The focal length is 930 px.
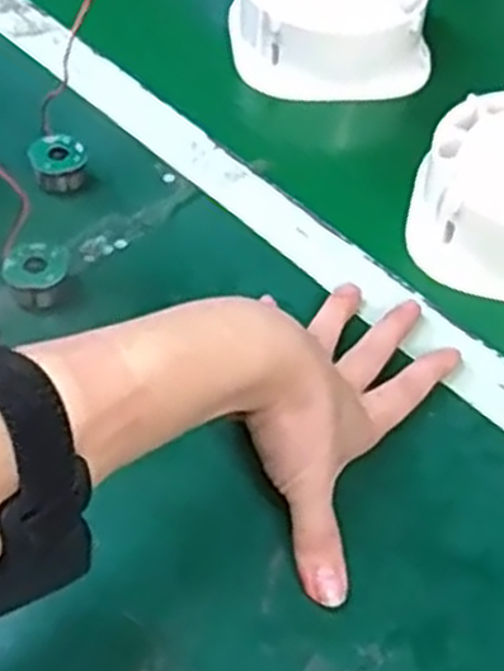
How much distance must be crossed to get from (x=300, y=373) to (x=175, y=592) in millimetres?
109

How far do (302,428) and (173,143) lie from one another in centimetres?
25.9

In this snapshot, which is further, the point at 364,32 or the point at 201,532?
the point at 364,32

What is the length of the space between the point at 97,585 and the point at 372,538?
0.398 ft

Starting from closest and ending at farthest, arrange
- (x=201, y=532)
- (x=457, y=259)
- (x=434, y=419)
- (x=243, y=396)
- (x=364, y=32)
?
(x=243, y=396) < (x=201, y=532) < (x=434, y=419) < (x=457, y=259) < (x=364, y=32)

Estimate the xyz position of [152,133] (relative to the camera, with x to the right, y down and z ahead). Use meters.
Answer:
(-0.060, -0.123, 0.575)

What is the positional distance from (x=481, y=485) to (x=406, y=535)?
0.05m

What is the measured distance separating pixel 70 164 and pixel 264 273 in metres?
0.13

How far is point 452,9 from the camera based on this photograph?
0.94m

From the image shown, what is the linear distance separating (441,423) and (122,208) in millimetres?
221

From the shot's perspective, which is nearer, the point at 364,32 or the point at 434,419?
the point at 434,419

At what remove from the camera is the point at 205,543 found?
1.318 ft

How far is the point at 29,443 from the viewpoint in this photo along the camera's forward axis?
0.946 feet

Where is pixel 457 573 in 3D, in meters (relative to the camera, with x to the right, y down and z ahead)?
(0.090, 0.105, 0.400)

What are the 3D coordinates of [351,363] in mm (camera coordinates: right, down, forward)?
(49, 14, 457)

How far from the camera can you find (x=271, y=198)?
0.55 m

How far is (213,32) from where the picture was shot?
70.4cm

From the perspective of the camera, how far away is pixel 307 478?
383 mm

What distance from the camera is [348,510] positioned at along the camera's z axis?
41.7 cm

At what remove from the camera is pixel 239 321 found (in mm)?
356

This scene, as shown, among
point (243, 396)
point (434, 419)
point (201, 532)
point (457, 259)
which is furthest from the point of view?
point (457, 259)

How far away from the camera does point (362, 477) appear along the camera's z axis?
0.43 m

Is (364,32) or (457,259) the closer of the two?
(457,259)
